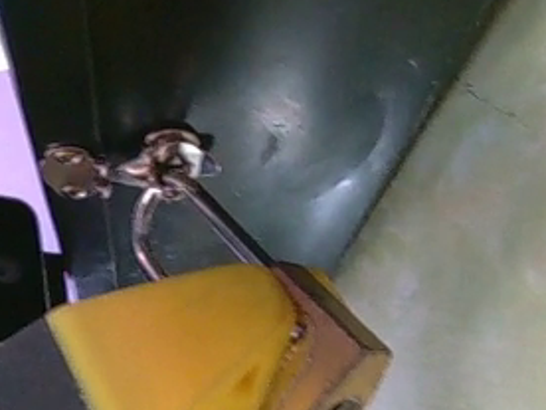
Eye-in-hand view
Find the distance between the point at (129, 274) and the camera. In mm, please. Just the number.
217

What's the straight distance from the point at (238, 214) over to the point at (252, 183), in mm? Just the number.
16

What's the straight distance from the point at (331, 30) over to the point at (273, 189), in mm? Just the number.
59

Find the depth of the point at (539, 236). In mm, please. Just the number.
180

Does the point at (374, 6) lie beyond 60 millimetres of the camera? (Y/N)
Y

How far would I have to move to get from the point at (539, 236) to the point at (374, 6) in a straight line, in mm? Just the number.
69

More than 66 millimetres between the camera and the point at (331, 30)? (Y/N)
Y

